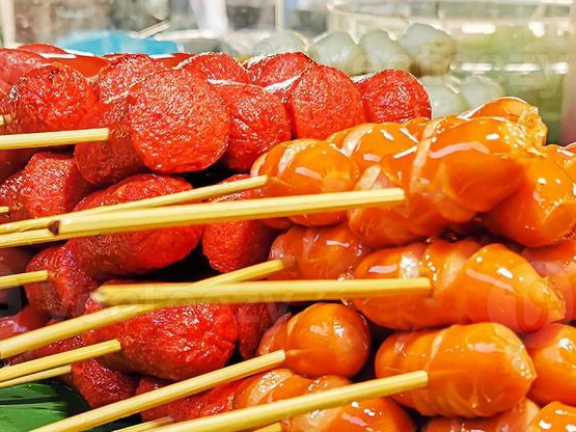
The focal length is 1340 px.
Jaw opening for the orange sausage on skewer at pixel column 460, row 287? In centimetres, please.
2.4 centimetres
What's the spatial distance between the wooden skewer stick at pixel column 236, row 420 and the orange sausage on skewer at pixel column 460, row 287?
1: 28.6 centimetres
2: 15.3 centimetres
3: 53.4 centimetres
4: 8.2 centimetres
4
